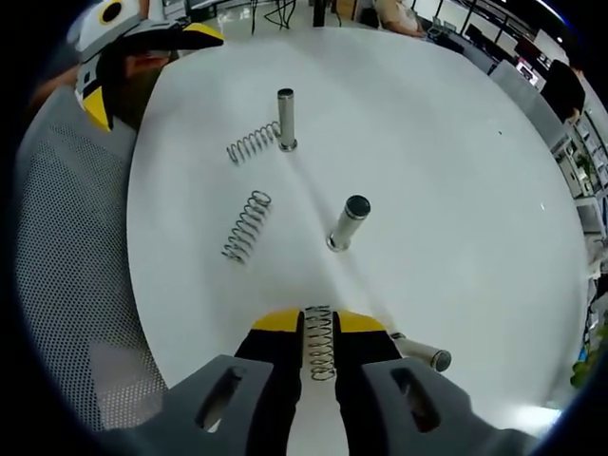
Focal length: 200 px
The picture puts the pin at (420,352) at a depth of 7.7 cm.
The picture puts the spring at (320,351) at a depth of 11.4 cm.
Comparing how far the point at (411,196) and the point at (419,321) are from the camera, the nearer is the point at (419,321).
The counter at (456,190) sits 16.8 cm from the camera.
